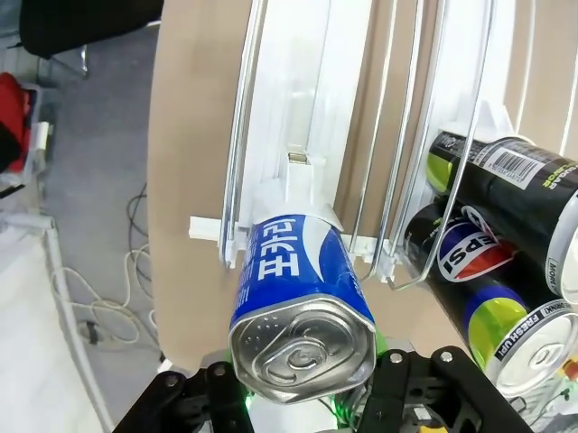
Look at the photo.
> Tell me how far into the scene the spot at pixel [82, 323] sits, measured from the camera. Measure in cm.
137.3
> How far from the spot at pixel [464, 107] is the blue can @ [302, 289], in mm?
190
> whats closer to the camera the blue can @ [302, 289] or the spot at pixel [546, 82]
blue can @ [302, 289]
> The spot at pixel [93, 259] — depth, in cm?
124.4
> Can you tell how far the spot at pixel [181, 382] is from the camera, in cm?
9.5
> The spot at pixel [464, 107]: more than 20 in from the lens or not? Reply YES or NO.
NO
